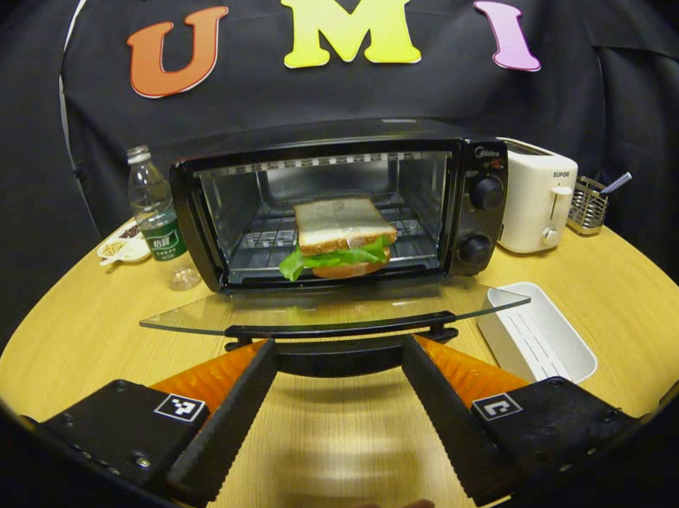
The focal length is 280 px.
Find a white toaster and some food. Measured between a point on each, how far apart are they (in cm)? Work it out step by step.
White toaster: at (541, 170), depth: about 26.5 cm
Food: at (344, 231), depth: about 26.0 cm
Offset across the image: about 25.1 cm
Depth offset = 26.5 - 26.0 = 0.5 cm
Distance = sqrt(offset across the image^2 + depth offset^2) = sqrt(25.1^2 + 0.5^2) = 25.1 cm
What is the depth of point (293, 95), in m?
0.57
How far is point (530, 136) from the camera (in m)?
0.59
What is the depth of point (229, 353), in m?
0.12
